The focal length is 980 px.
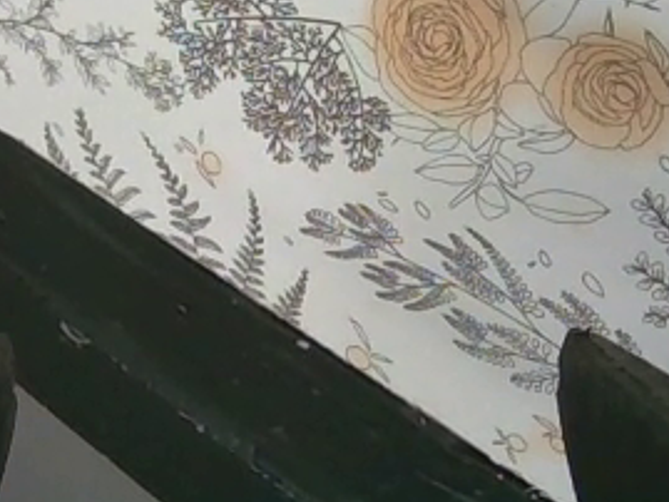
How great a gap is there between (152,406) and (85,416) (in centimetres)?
4.5

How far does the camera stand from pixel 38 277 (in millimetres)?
373

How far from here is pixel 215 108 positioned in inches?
11.17

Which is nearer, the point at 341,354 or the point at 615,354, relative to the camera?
the point at 615,354

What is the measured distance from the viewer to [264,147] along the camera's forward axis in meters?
0.280

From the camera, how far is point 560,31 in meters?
0.216

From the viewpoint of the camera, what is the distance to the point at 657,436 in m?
0.111

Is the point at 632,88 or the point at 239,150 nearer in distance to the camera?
the point at 632,88

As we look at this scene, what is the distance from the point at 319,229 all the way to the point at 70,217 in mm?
111

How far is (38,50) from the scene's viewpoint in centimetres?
31.7

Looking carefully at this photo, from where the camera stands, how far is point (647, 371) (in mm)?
125

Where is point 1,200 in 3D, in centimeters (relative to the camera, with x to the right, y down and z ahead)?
(-12.7, -1.9, 36.6)

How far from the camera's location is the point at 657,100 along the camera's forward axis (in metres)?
0.211

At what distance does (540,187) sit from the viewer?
235mm

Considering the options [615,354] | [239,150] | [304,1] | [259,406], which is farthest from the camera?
[259,406]

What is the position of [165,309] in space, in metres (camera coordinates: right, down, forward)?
(-0.059, 0.020, 0.337)

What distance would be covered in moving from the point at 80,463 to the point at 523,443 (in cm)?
21.9

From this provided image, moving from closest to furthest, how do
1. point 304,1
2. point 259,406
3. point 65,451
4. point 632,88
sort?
point 632,88, point 304,1, point 259,406, point 65,451

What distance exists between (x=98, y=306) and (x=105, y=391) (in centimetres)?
4.0

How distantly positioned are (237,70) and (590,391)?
16.6cm

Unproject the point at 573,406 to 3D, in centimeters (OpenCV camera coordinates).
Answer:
(3.5, 2.3, 14.4)

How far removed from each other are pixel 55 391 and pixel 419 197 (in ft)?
0.693
